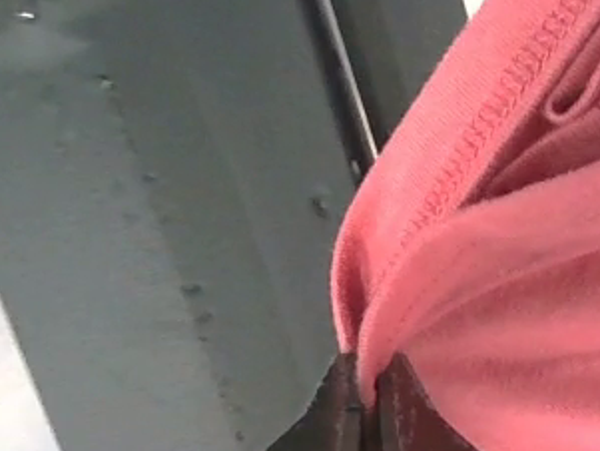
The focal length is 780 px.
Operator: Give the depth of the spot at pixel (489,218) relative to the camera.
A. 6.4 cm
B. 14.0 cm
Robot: B.
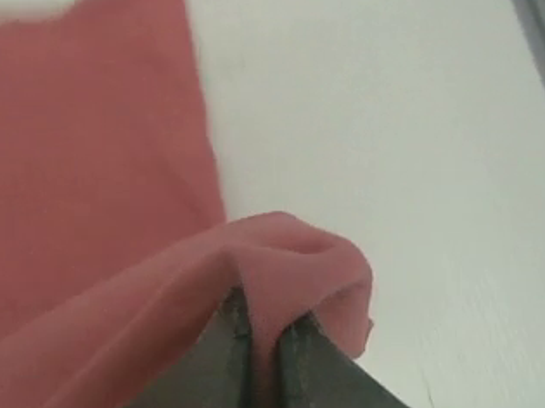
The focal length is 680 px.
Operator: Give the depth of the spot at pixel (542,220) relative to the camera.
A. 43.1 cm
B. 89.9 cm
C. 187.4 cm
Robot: A.
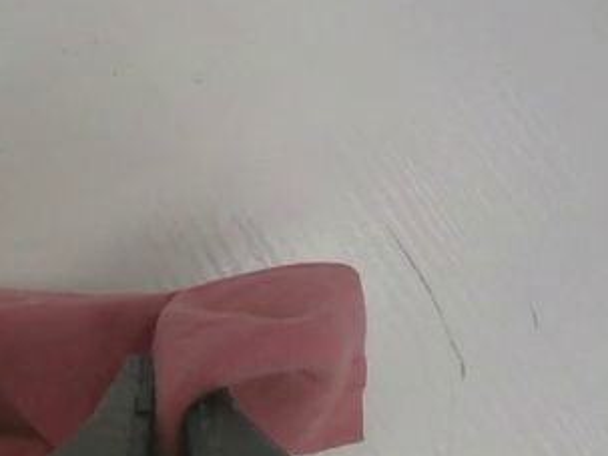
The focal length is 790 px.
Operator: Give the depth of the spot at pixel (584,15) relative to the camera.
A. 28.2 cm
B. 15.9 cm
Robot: A.
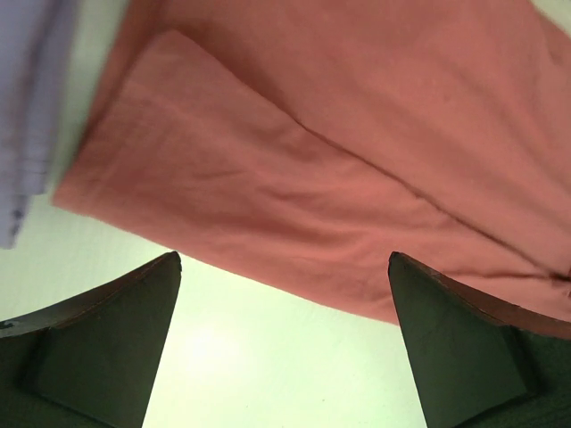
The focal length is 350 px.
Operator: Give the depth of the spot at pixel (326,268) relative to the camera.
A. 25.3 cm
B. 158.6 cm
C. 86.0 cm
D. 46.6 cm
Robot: A.
